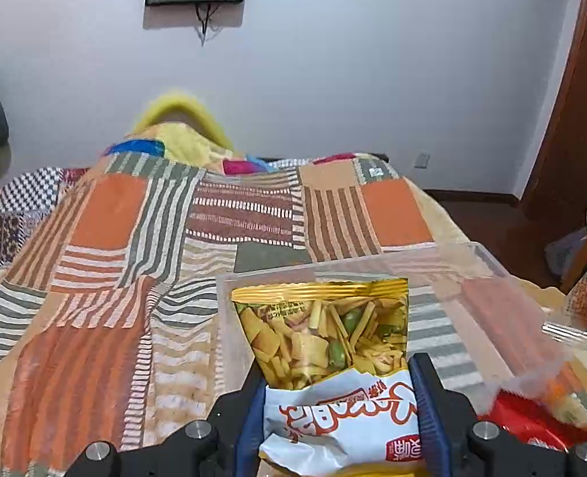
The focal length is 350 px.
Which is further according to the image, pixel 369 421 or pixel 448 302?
pixel 448 302

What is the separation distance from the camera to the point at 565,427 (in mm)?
136

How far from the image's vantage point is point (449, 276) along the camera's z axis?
1.239 feet

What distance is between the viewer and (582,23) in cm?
127.9

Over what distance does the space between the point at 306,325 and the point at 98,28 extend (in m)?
1.578

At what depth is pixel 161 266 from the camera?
499 mm

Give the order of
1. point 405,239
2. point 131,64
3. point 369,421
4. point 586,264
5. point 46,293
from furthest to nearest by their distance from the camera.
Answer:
point 131,64 > point 586,264 > point 405,239 > point 46,293 > point 369,421

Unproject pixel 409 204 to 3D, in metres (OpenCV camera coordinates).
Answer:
(0.217, -0.068, 0.640)

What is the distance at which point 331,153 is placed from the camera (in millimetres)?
1684

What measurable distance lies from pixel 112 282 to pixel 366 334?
47.4 centimetres

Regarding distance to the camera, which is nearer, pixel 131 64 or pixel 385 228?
pixel 385 228

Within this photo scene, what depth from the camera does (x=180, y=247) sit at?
0.512m

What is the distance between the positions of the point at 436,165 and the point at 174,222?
1678 millimetres

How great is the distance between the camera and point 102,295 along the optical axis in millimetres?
440

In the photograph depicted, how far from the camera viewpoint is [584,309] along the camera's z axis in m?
0.126

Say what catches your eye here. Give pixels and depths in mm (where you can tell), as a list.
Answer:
- clear plastic bin (465, 270)
- patchwork bedspread (103, 270): 495 mm
- yellow snack-mix bag (327, 333): 98 mm

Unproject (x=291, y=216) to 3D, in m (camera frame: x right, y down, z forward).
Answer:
(-0.004, -0.039, 0.619)

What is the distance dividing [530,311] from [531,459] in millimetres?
327
